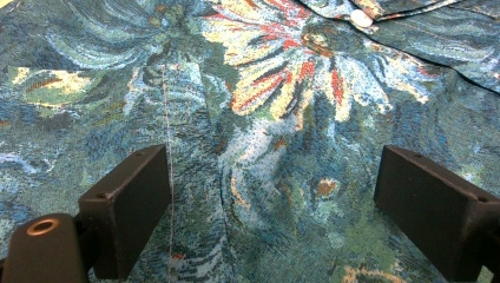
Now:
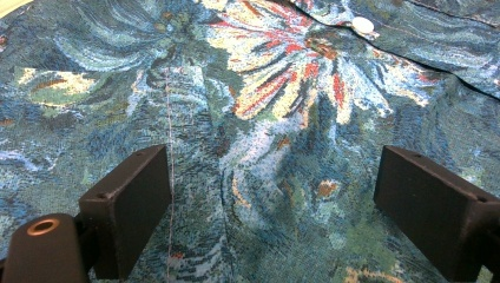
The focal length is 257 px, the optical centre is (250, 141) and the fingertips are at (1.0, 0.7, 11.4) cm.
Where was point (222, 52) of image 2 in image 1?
[218, 46]
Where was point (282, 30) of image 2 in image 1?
[279, 23]
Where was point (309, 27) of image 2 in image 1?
[307, 20]
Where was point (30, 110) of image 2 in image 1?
[25, 111]
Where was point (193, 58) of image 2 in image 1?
[190, 53]
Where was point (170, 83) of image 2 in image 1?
[167, 80]
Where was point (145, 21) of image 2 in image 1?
[139, 16]
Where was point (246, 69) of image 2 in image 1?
[242, 62]
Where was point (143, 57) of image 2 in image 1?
[138, 53]
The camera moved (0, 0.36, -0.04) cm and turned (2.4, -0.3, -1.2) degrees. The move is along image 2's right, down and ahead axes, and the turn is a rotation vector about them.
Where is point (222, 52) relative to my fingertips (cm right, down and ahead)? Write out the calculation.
Same point in image 1: (218, 46)
Lens distortion: small
With the camera's turn undone = (218, 46) rotated by (-2.4, 0.3, 1.2) degrees = (222, 57)
Disparity in y = 57 - 52 = 5 px, too small to triangulate
Estimated depth ≈ 13.8 cm
Right of the camera = (x - centre x) × depth / focal length = (222 - 250) × 13.8 / 257 = -1.5 cm
Down from the camera = (y - centre y) × depth / focal length = (52 - 141) × 13.8 / 257 = -4.8 cm
Offset = (right, down, depth) - fingertips = (-1.5, -4.8, 13.8) - (1.0, 0.7, 11.4) = (-2.5, -5.5, 2.4) cm
Would the fingertips close on that exact spot? no
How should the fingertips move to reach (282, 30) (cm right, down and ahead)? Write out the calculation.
Same point in image 1: (279, 23)
Lens distortion: small
With the camera's turn undone = (279, 23) rotated by (-2.4, 0.3, 1.2) degrees = (282, 36)
Disparity in y = 36 - 30 = 6 px, too small to triangulate
Estimated depth ≈ 14.6 cm
Right of the camera = (x - centre x) × depth / focal length = (282 - 250) × 14.6 / 257 = 1.8 cm
Down from the camera = (y - centre y) × depth / focal length = (30 - 141) × 14.6 / 257 = -6.3 cm
Offset = (right, down, depth) - fingertips = (1.8, -6.3, 14.6) - (1.0, 0.7, 11.4) = (0.8, -7.0, 3.2) cm
Would the fingertips close on that exact spot? no
